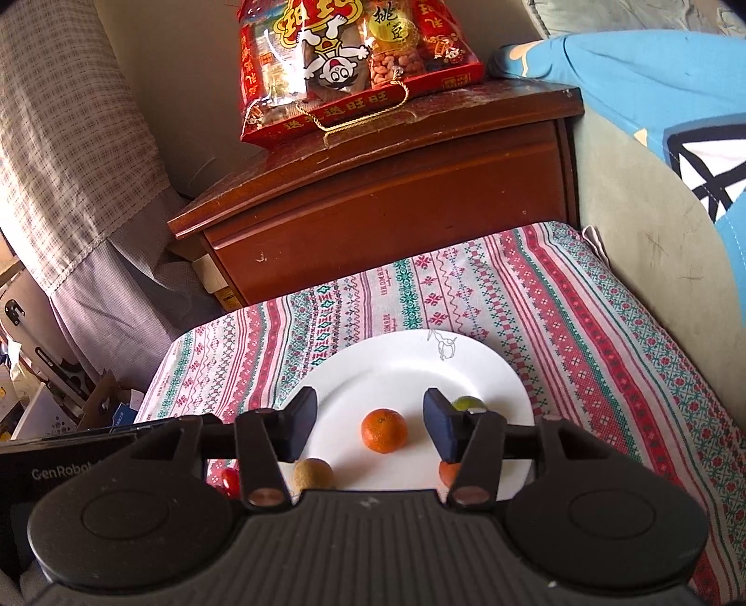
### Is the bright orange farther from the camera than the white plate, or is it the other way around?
the white plate

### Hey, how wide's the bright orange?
approximately 1.3 inches

